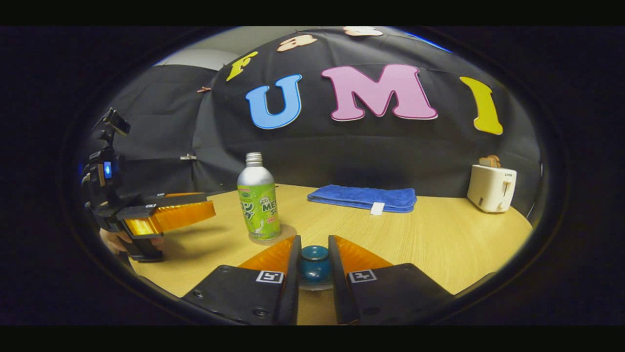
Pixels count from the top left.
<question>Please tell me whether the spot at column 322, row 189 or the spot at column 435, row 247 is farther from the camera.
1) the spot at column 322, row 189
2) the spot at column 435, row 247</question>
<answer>1</answer>
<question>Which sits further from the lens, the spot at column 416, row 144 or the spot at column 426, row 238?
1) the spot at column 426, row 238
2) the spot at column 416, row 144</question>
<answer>2</answer>
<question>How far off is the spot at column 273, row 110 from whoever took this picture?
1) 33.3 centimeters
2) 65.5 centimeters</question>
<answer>2</answer>
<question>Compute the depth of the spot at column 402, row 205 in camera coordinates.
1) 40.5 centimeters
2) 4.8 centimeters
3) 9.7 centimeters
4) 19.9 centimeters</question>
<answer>1</answer>
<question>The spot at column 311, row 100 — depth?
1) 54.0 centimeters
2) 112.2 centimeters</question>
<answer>1</answer>
